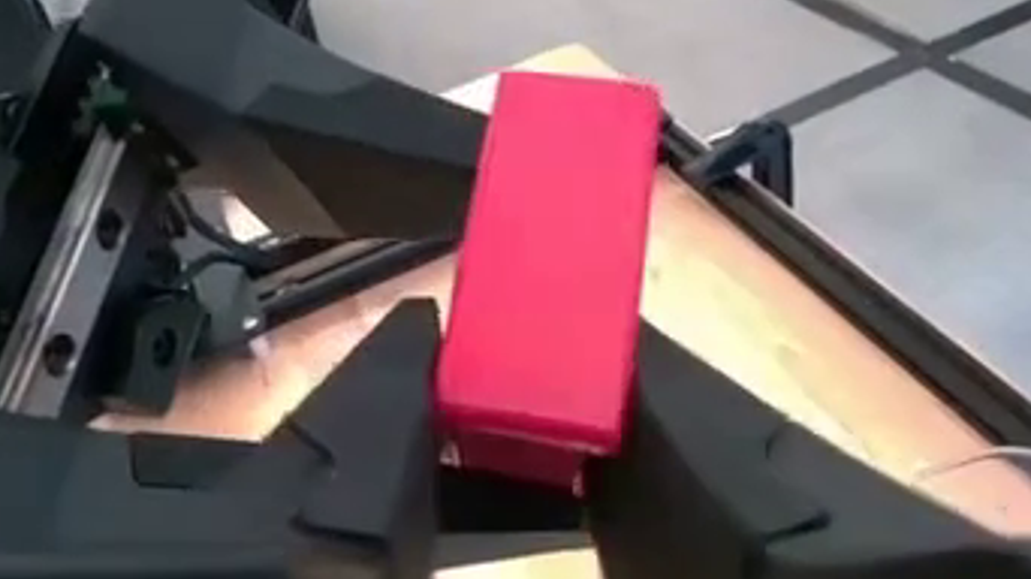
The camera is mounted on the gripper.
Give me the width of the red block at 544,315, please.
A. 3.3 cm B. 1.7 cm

B.

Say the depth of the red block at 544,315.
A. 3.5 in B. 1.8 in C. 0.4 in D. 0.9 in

A.

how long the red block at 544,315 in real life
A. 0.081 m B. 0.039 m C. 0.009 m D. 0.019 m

B.

